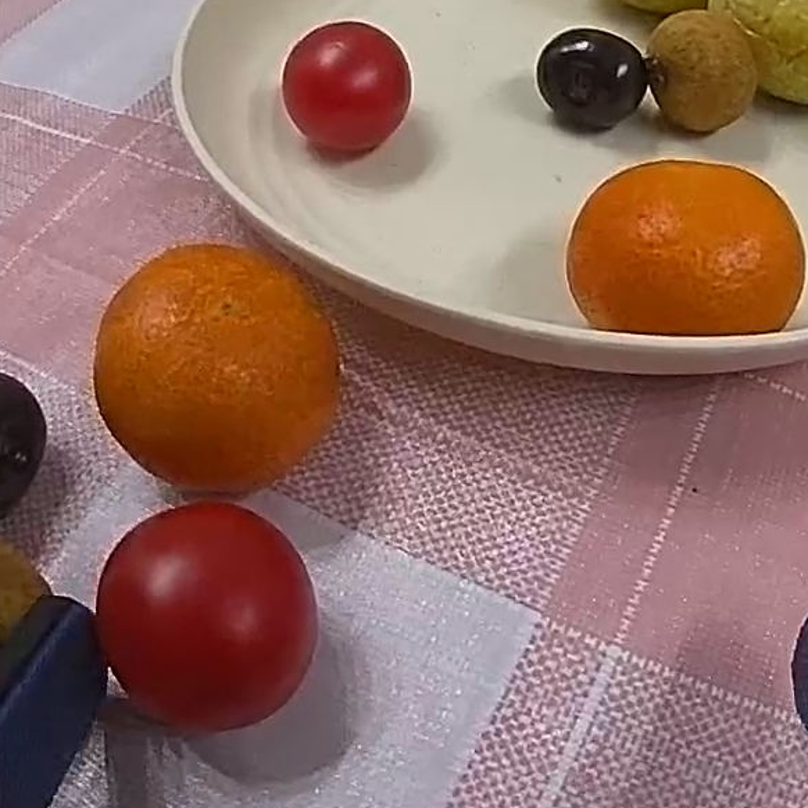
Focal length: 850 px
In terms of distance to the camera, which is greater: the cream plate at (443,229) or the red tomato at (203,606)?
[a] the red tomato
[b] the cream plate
[b]

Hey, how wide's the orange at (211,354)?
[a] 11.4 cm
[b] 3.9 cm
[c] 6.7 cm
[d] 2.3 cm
[b]

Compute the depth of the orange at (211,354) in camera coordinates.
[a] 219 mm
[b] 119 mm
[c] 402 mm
[b]

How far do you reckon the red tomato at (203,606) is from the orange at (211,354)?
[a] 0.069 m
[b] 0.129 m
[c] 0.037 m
[c]

